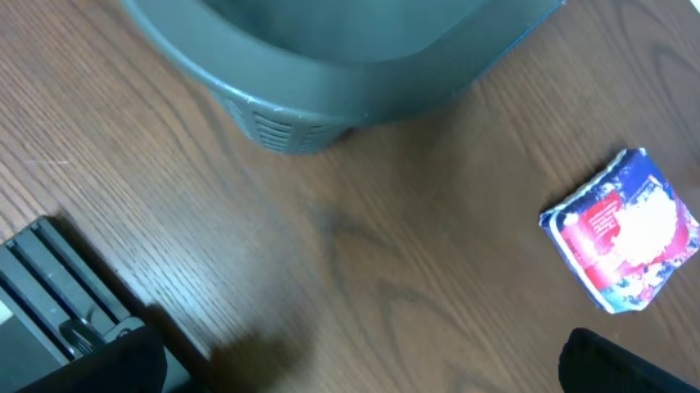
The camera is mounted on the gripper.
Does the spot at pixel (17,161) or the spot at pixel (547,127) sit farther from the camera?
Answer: spot at pixel (547,127)
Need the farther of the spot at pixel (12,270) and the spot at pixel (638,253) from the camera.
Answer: spot at pixel (638,253)
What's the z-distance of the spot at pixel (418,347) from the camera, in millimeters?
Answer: 402
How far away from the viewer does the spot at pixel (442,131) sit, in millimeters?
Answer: 440
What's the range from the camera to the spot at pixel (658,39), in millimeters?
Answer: 518
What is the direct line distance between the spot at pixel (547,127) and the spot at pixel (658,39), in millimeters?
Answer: 214
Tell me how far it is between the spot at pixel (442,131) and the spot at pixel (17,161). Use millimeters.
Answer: 390
